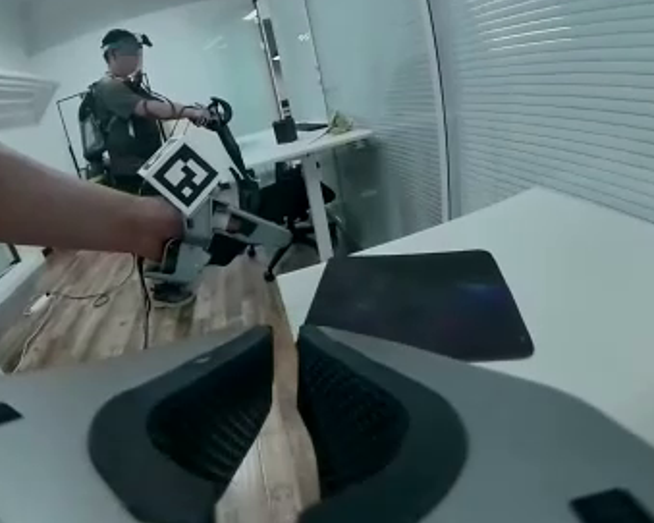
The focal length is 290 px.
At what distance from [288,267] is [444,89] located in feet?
4.780

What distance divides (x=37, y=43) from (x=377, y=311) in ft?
16.854

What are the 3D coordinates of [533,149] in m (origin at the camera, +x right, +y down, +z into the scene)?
(0.502, -0.236, 0.597)

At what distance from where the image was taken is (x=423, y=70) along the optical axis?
808 mm

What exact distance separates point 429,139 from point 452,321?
0.804 metres

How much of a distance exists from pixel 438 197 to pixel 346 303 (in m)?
0.789

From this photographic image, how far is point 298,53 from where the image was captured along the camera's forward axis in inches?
73.97

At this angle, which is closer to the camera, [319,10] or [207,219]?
[207,219]

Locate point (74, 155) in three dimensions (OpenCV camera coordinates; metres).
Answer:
(-3.332, -1.215, 2.839)

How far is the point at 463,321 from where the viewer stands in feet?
1.159

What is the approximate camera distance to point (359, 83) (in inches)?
48.82

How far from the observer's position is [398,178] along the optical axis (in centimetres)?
126.6

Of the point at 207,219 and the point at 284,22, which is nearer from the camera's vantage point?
the point at 207,219

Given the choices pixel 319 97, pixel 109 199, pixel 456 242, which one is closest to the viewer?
pixel 109 199

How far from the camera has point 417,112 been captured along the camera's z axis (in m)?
0.941

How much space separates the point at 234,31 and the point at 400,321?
4149mm

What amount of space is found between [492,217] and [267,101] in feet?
12.334

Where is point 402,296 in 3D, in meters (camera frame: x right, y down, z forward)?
(0.103, 0.050, 0.413)

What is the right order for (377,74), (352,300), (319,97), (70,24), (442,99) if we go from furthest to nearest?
(70,24) → (319,97) → (377,74) → (442,99) → (352,300)

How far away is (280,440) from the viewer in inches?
40.75

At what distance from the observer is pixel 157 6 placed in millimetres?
2424

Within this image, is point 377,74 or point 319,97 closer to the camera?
point 377,74

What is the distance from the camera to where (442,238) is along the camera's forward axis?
1.709ft
